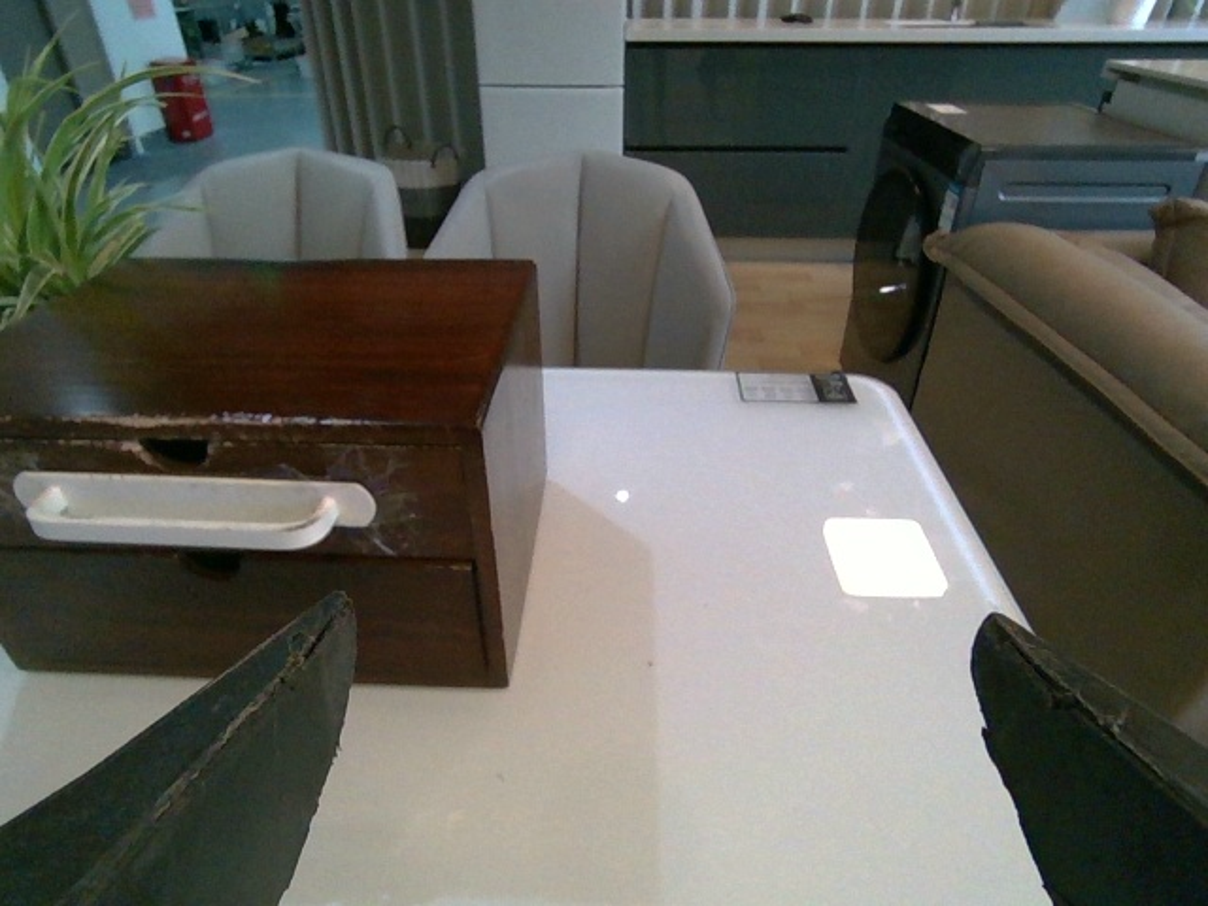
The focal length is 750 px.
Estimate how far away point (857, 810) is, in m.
0.45
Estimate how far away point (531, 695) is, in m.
0.52
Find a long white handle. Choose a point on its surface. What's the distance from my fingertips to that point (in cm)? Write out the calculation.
Where the fingertips would meet: at (663, 630), depth ≈ 10.0 cm
Long white handle: at (161, 510), depth ≈ 42.4 cm
Ahead = object depth − fingertip depth = 42.4 − 10.0 = 32.4 cm
Right of the fingertips ≈ -26.0 cm
Down from the fingertips ≈ 0.5 cm
Total distance = √(ahead² + right² + down²) = √(32.4² + (-26.0)² + 0.5²) = 41.5 cm
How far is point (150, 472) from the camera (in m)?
0.42
